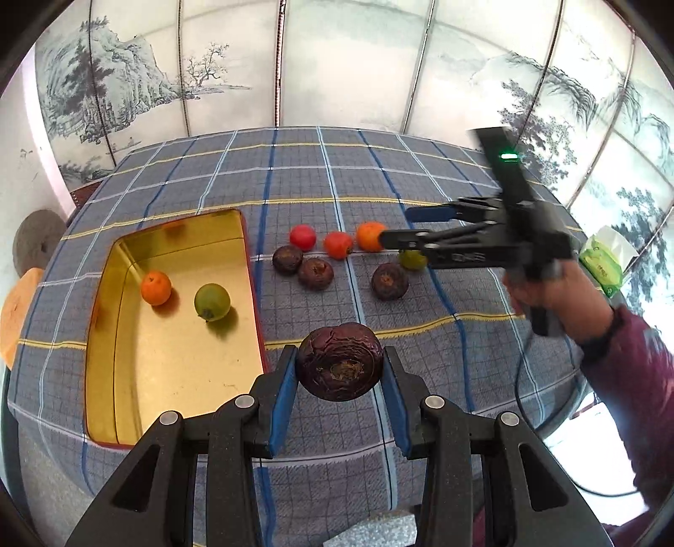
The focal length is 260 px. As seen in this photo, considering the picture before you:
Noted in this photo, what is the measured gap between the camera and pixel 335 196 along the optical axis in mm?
383

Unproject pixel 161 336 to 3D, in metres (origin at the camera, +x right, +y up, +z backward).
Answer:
(-0.182, -0.054, -0.219)

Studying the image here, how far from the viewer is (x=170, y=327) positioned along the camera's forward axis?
0.743 feet

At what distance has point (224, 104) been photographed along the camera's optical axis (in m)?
0.781

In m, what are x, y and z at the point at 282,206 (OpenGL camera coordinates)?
(-0.079, 0.112, -0.355)

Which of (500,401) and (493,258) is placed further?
(500,401)

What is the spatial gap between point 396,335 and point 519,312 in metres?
0.133

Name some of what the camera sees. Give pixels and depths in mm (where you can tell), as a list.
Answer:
- green tissue pack [603, 261]
- dark purple fruit [339, 362]: 103 mm
- plaid cloth [379, 177]: 435 mm
- orange [369, 237]: 298 mm
- painted folding screen [337, 63]: 647 mm
- green fruit [212, 302]: 218 mm

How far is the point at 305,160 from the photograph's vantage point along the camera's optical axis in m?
0.448

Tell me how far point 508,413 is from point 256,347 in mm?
213

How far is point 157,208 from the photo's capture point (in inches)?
13.10

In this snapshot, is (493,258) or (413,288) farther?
(413,288)

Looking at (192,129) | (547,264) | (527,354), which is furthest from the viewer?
(192,129)

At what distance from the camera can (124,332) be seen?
8.32 inches

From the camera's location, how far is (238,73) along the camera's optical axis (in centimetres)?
66.6

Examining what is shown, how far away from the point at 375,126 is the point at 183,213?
2.737ft

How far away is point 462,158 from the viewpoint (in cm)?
57.5

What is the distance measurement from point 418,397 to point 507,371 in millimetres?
234
